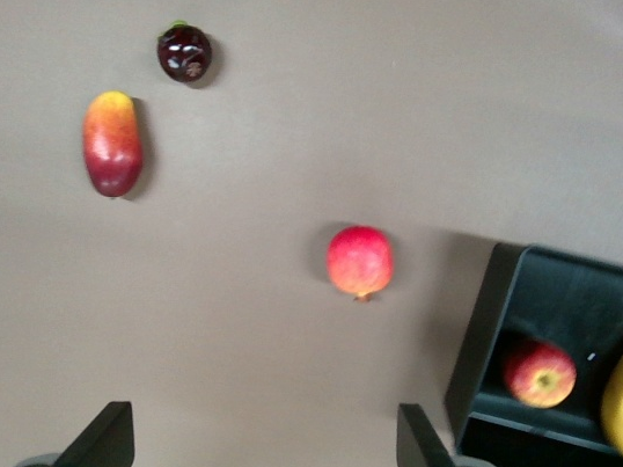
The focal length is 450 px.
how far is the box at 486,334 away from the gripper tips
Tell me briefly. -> 37.3 centimeters in a straight line.
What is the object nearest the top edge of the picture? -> It looks like a small, shiny dark purple fruit with a green top, possibly a mangosteen or an eggplant.
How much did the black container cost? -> I can't tell what the container cost from a photo.
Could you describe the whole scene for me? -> Several pieces of fruit, or lifelike copies of fruit, are spread out on a plain greyish-beige surface. A black container at the right holds a red one and part of a yellow one. Two dark gripper fingers poke in from the bottom edge.
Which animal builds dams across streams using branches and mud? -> Beavers build dams out of branches and mud.
